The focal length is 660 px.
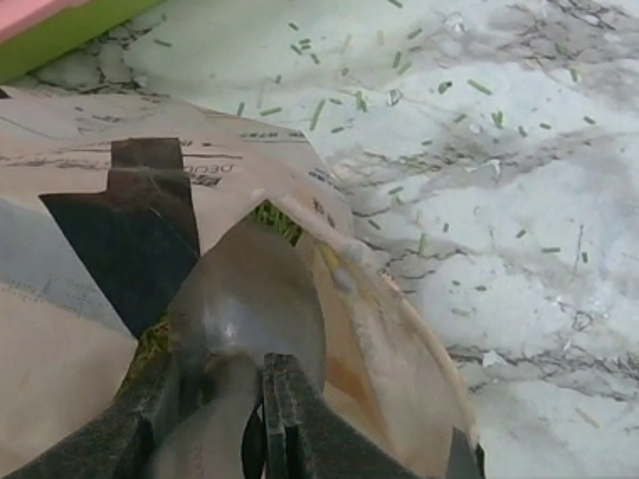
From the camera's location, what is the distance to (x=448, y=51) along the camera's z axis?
0.33m

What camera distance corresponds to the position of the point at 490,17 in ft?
1.09

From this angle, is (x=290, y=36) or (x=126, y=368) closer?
(x=126, y=368)

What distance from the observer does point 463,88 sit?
0.33m

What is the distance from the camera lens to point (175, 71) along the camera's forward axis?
347 millimetres

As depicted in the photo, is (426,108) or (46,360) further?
(426,108)

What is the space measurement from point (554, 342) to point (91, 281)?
248 millimetres

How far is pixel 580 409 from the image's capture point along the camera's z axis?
1.008 ft

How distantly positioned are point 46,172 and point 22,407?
0.06 meters

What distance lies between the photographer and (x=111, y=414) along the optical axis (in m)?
0.10

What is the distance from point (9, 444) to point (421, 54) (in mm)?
283

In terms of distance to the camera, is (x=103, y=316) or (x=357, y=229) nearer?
(x=103, y=316)

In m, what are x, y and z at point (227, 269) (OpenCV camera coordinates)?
(-0.022, 0.007, 0.154)

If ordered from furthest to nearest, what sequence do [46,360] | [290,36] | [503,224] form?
[290,36] → [503,224] → [46,360]

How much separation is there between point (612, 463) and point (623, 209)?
0.12m

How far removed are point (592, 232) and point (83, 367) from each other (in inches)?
10.45

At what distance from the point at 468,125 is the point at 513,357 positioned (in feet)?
0.36

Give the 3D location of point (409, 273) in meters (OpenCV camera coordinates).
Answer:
(0.042, 0.016, 0.322)

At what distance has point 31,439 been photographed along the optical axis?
0.10 meters

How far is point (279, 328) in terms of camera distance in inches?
6.06

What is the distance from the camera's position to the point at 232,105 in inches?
13.44

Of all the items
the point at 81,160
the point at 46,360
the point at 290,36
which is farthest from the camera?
the point at 290,36

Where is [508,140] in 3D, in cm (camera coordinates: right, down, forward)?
(8.8, -4.6, 32.4)
